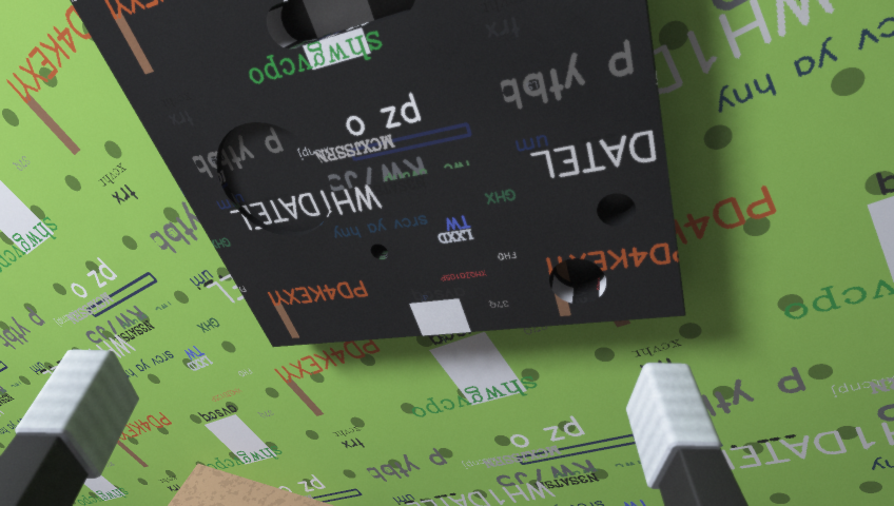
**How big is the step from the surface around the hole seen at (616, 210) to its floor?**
0.3 inches

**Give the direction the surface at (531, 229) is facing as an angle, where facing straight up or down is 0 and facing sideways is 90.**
0°

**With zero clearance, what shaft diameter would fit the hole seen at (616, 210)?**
0.5 inches

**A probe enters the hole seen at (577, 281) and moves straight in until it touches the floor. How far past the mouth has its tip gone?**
0.5 inches

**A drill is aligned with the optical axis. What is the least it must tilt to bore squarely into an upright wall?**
54°

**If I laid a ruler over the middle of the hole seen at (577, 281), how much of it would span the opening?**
0.7 inches

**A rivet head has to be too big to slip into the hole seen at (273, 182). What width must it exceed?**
1.7 inches

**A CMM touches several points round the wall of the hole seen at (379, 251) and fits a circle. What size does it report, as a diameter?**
0.3 inches

